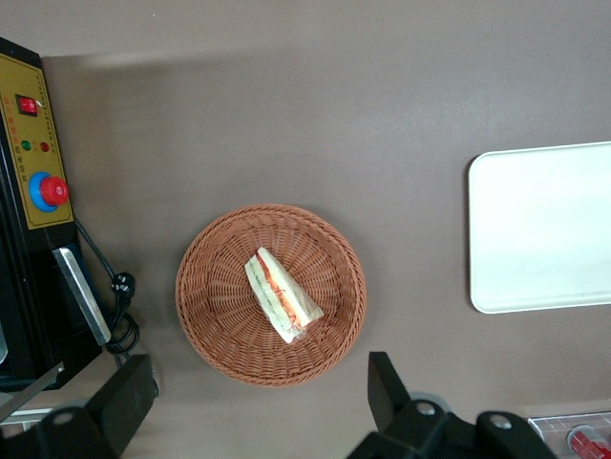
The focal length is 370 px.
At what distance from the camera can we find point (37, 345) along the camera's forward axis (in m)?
0.480

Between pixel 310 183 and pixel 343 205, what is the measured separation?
0.063 metres

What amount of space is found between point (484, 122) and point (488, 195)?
4.50 inches

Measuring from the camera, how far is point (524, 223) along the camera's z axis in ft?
1.970

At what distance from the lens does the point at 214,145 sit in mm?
589

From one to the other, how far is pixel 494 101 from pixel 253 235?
432mm

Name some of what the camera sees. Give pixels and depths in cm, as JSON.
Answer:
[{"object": "sandwich", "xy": [282, 297], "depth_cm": 52.5}, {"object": "beige tray", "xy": [536, 229], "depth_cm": 60.2}, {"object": "red stop button", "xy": [43, 189], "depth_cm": 51.6}, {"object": "round reddish-brown wicker basket", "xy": [219, 325], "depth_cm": 62.2}]

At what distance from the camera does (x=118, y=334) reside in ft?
2.077

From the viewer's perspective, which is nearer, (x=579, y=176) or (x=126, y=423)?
(x=126, y=423)

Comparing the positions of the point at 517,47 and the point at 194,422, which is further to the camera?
the point at 194,422

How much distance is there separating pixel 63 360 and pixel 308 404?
39.3 centimetres

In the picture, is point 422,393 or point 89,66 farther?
point 422,393

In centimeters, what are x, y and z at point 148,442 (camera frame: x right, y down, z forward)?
(-29.2, 37.9, 67.2)

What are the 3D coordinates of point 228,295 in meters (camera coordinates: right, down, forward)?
(-0.133, 0.102, 0.617)

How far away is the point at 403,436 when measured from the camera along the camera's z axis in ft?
0.288

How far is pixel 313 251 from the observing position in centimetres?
60.4

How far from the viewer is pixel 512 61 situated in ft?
1.848

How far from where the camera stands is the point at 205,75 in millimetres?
572
